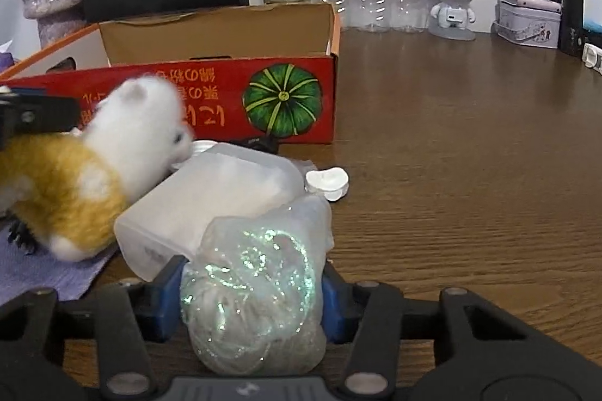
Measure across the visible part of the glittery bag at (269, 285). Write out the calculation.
Real size ~ 3.9 cm
Edge pixels: (181, 285), (320, 285)
Size in pixels = 320 - 181 = 139 px
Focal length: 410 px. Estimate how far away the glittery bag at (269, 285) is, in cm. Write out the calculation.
Distance = focal length * real size / size in pixels = 410 * 3.9 / 139 = 11.5 cm
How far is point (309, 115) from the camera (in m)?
0.291
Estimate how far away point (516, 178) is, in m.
0.241
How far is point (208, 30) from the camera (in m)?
0.489
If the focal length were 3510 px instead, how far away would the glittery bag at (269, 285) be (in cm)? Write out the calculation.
Distance = focal length * real size / size in pixels = 3510 * 3.9 / 139 = 98.5 cm
